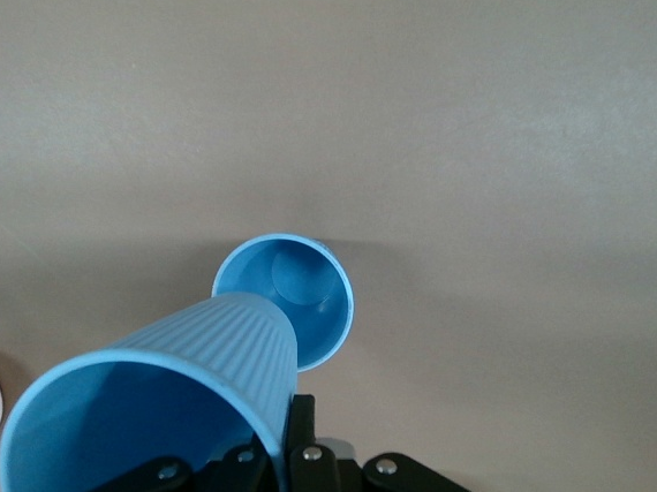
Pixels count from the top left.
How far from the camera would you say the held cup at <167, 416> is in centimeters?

19.0 centimetres

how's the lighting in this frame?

dim and soft, with faint shadows

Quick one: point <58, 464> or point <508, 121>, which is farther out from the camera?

point <508, 121>

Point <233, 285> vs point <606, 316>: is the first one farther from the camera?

no

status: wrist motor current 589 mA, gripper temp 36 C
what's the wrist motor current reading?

589 mA

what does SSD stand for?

solid-state drive

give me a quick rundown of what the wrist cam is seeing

Two light blue plastic cups are in view, with the ribbed one in front partly covering the other. Black gripper fingers with metal screws come in from the bottom edge, at the nearer cup. The rest is a plain greyish-beige surface with soft shadows.

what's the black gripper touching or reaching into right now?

the nearer ribbed blue cup

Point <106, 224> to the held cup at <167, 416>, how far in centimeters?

23.6 centimetres

